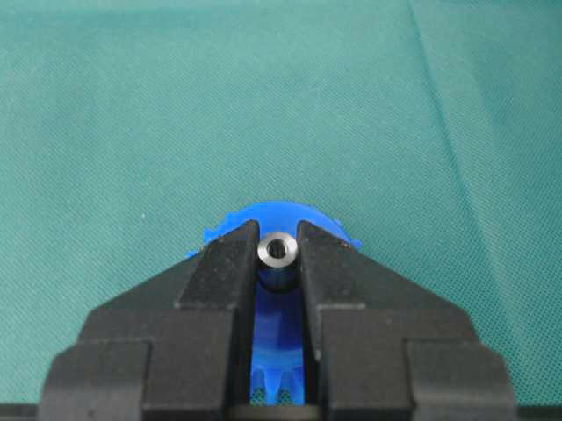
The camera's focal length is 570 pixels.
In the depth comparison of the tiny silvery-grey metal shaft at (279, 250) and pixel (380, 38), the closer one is the tiny silvery-grey metal shaft at (279, 250).
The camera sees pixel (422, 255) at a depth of 22 cm.
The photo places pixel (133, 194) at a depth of 23 cm.
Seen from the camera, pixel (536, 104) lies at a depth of 26 cm.
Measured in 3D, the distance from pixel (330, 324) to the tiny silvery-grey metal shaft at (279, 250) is 5 cm.
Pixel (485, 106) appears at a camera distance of 25 cm.
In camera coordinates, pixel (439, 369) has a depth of 8 cm.
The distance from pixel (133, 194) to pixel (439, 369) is 17 cm.
